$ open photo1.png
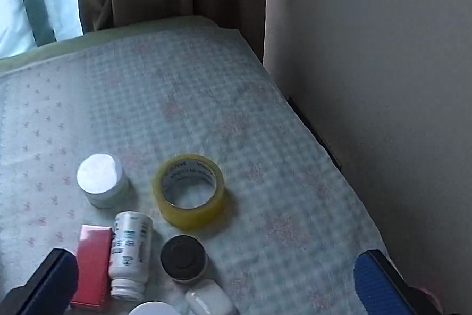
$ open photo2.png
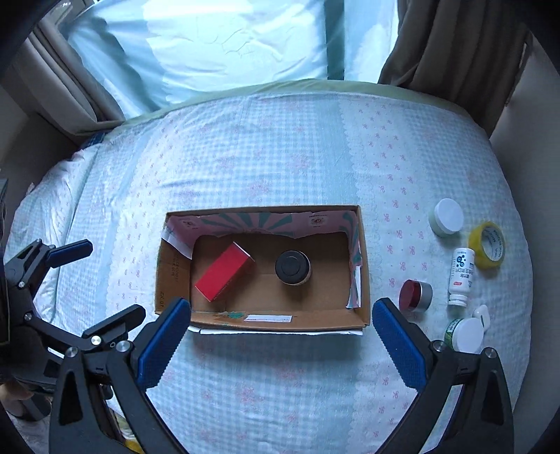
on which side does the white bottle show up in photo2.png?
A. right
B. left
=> A. right
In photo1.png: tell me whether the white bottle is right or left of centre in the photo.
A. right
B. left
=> B. left
